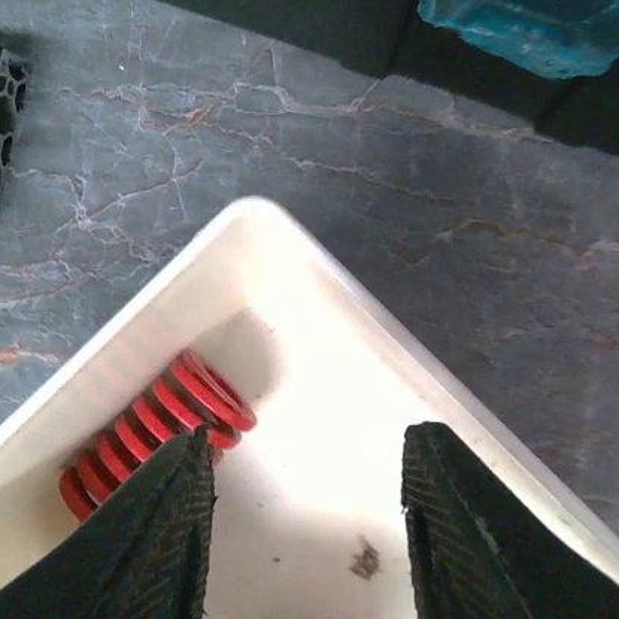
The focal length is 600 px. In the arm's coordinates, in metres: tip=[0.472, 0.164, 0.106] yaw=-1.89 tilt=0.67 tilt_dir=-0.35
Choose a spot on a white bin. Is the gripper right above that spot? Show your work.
White bin: pixel (337, 379)
Where the gripper would land: (280, 434)
Offset right in the picture: about 0.018 m
Offset up in the picture: about 0.016 m
Picture right, in the arm's axes = (cos(yaw), sin(yaw)) = (cos(-1.89), sin(-1.89)) = (-0.314, -0.949)
Picture up, in the arm's axes = (-sin(yaw), cos(yaw)) = (0.949, -0.314)
Move = offset right * picture right + offset up * picture up = 0.018 * (-0.314, -0.949) + 0.016 * (0.949, -0.314) = (0.010, -0.022) m
Goal = tip + move = (0.472, 0.164) + (0.010, -0.022) = (0.482, 0.142) m
Length of the move = sqrt(0.010^2 + (-0.022)^2) = 0.024 m
Lined up (within 0.02 m)? 0.024 >= 0.02, so no
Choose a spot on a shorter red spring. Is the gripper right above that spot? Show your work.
Shorter red spring: pixel (191, 396)
Where the gripper would land: (280, 434)
Offset right in the picture: about -0.025 m
Offset up in the picture: about 0.012 m
Picture right, in the arm's axes = (cos(yaw), sin(yaw)) = (cos(-1.89), sin(-1.89)) = (-0.314, -0.949)
Picture up, in the arm's axes = (-sin(yaw), cos(yaw)) = (0.949, -0.314)
Move = offset right * picture right + offset up * picture up = -0.025 * (-0.314, -0.949) + 0.012 * (0.949, -0.314) = (0.019, 0.020) m
Goal = tip + move = (0.472, 0.164) + (0.019, 0.020) = (0.491, 0.184) m
Length of the move = sqrt(0.019^2 + 0.020^2) = 0.028 m
Lined up (within 0.02 m)? 0.028 >= 0.02, so no
